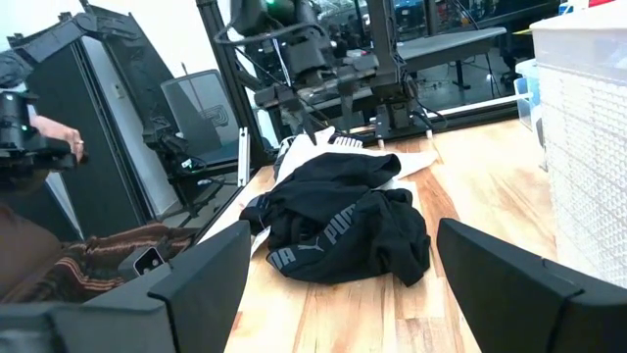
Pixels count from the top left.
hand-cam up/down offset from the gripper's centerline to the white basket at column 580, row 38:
Up: 6.5cm
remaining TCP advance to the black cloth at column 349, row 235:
20.1cm
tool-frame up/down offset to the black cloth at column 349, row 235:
Down: 12.1cm
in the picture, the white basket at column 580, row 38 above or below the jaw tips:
Above
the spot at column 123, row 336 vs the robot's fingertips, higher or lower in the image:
Lower
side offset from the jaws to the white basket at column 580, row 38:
Right: 12.1cm
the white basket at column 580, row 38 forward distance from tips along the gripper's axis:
8.2cm
